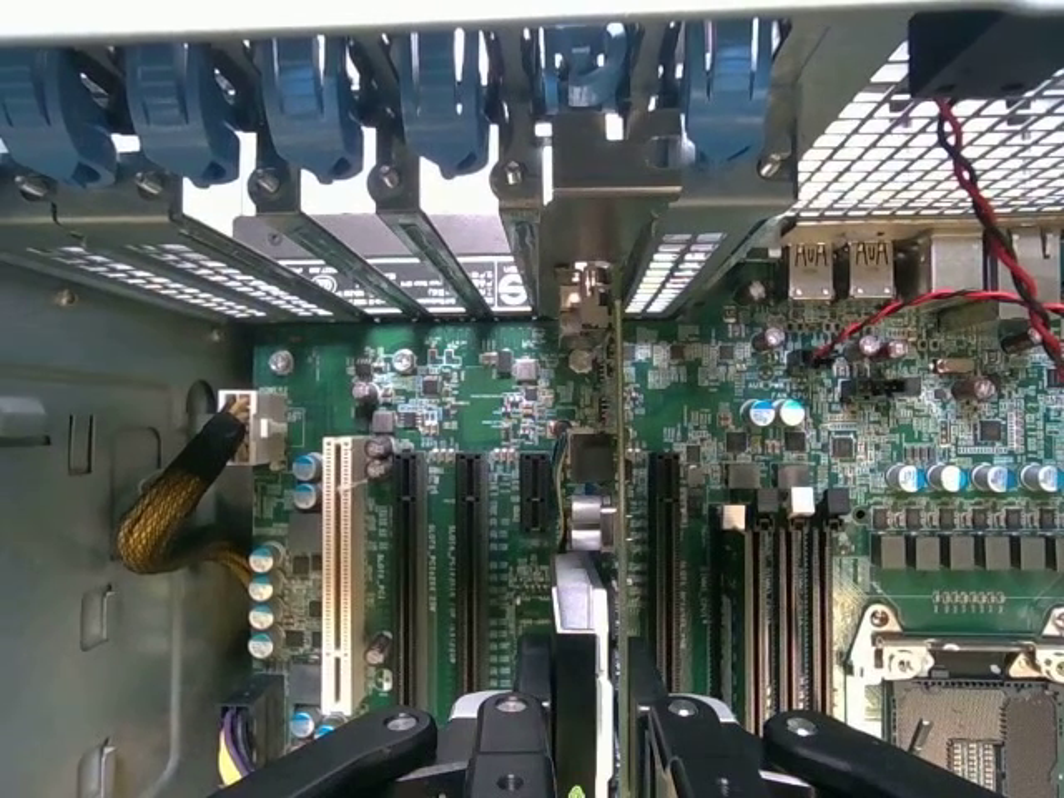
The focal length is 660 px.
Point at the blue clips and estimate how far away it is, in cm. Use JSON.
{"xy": [441, 92], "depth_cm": 9.1}
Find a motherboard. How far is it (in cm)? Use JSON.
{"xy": [484, 383], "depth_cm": 21.5}
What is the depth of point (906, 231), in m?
0.18
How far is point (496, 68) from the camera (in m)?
0.10
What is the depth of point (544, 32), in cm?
9.4
